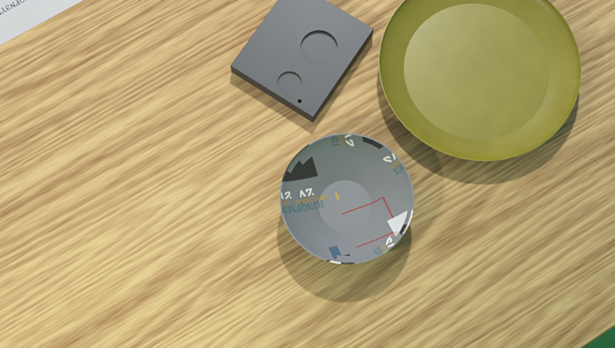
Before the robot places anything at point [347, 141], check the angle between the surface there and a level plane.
50 deg
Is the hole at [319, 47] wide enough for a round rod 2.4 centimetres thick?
yes
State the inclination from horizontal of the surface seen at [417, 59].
0 deg
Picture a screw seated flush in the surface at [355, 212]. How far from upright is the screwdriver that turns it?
0 deg
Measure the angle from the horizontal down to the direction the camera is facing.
75 deg
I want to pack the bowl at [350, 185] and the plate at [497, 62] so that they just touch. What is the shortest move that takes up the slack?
4.1 centimetres
